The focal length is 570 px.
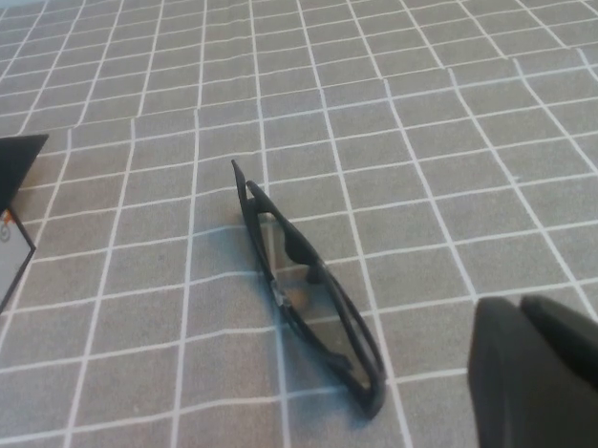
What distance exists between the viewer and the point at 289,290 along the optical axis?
30.4 centimetres

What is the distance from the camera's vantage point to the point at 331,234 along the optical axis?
0.334m

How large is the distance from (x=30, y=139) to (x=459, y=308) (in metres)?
0.285

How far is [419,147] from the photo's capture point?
389 millimetres

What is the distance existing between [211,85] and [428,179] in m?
0.220

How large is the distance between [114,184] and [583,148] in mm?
308

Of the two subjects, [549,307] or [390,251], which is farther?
[390,251]

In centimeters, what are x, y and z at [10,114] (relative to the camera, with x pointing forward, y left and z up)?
(49.4, 24.7, 9.4)

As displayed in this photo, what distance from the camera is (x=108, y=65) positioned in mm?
545

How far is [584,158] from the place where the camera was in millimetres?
362

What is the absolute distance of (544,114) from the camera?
1.320ft

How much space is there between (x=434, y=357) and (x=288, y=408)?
0.231ft

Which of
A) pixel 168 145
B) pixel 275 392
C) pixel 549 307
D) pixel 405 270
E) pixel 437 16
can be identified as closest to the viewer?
pixel 549 307

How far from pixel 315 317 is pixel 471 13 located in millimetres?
373

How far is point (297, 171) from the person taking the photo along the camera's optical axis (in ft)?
1.261

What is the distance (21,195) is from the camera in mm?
399

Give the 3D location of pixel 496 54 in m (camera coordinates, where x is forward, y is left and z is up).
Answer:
(0.470, -0.159, 0.136)

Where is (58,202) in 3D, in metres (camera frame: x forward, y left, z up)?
(0.388, 0.162, 0.014)

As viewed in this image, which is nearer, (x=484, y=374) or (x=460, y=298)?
(x=484, y=374)

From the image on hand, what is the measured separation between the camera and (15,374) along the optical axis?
284 mm

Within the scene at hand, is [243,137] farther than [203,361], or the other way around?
[243,137]

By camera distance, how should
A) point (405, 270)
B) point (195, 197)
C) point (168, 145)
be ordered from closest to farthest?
point (405, 270) → point (195, 197) → point (168, 145)

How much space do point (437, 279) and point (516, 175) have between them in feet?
0.334
